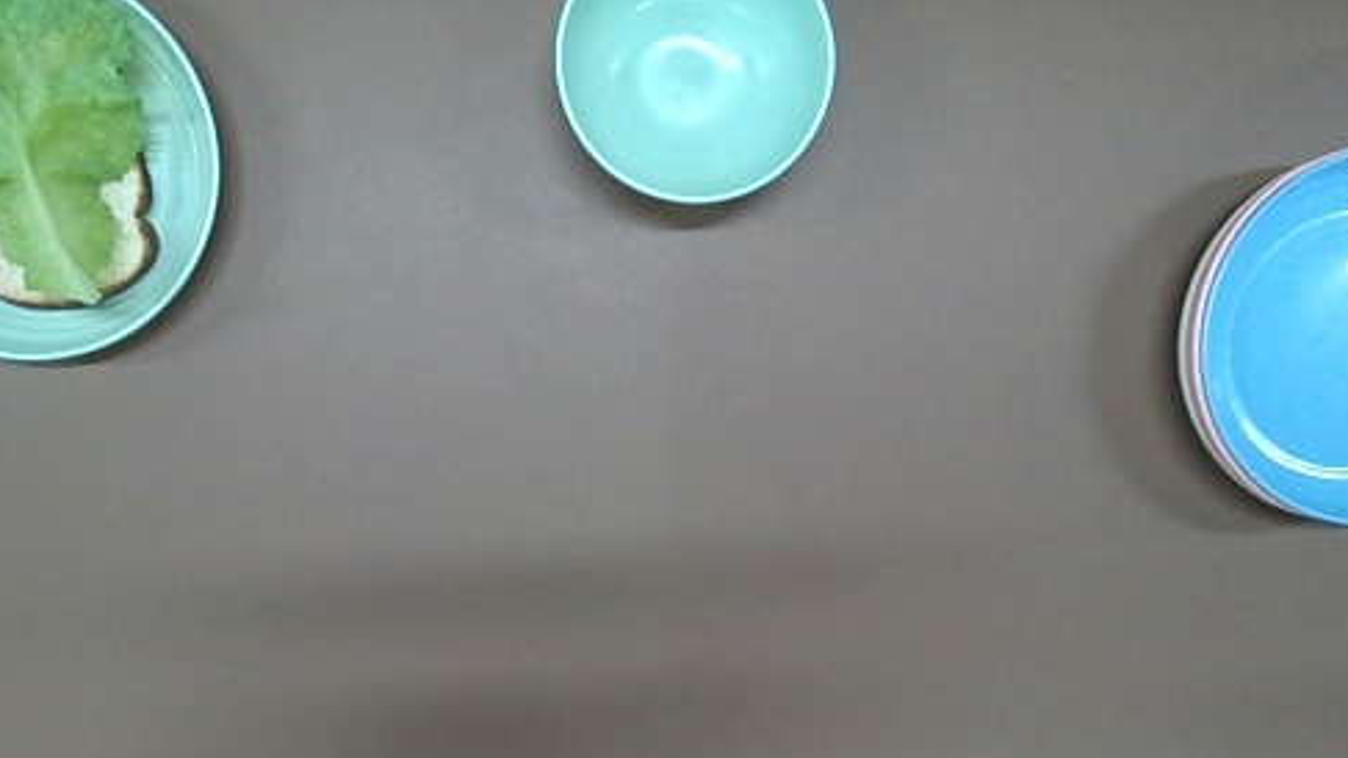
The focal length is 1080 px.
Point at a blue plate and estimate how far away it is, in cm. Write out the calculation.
Pixel: (1343, 336)
Opposite edges: (1316, 159), (1316, 518)
Span in pixels = 518 - 159 = 359 px
Physical span: about 19.0 cm
Distance from the camera = focal length * physical span / span in pixels = 1080 * 19.0 / 359 = 57.2 cm
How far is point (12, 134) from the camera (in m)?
0.531
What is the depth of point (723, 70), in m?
0.556
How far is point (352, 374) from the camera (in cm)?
58.0
